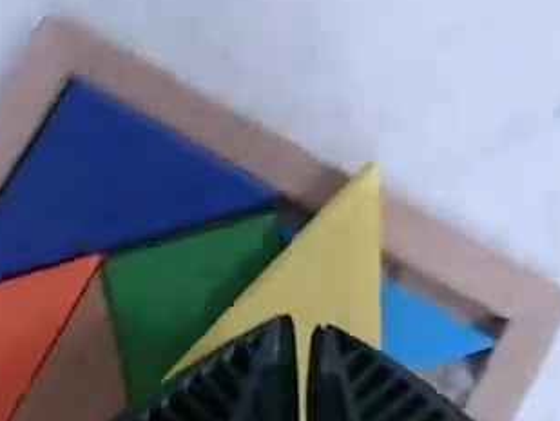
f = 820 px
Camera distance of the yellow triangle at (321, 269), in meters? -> 0.168
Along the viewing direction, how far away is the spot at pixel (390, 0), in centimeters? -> 19.9
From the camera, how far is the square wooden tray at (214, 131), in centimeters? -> 18.2
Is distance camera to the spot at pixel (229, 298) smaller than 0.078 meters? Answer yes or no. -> no
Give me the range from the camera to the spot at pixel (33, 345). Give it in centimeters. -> 17.1
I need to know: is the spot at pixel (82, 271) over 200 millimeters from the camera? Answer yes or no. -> no
